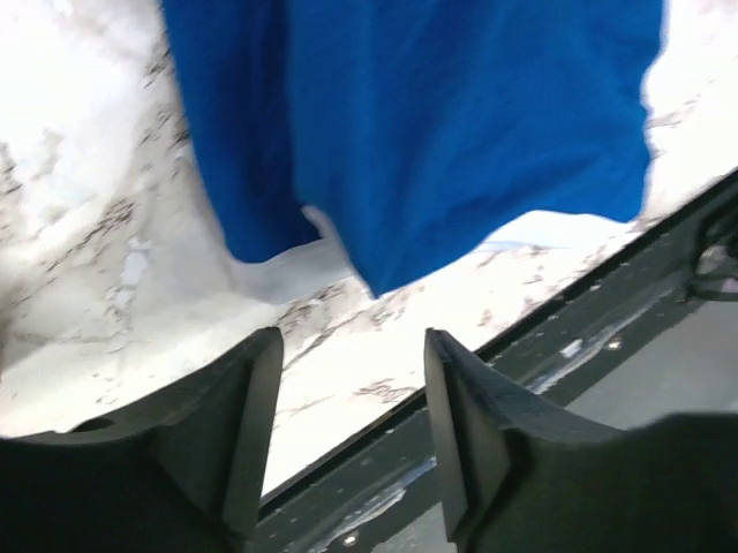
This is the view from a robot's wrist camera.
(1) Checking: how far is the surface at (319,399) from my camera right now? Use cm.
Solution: 22.2 centimetres.
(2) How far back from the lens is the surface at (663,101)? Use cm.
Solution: 22.5 centimetres.
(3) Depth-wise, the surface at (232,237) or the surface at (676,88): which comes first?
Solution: The surface at (232,237).
